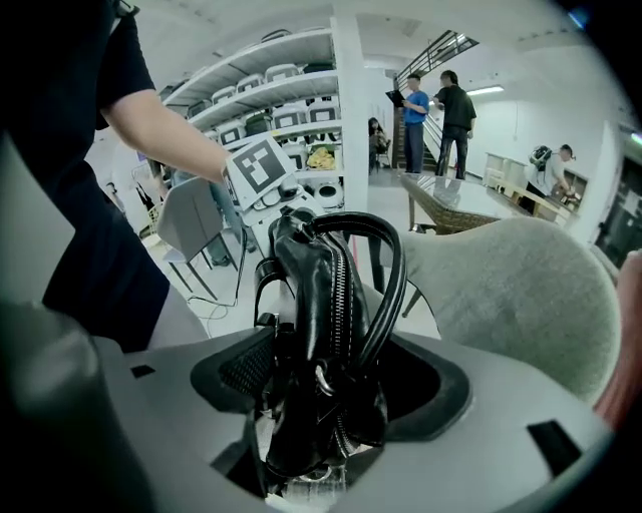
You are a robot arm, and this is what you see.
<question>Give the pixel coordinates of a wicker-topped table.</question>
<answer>450,200</answer>
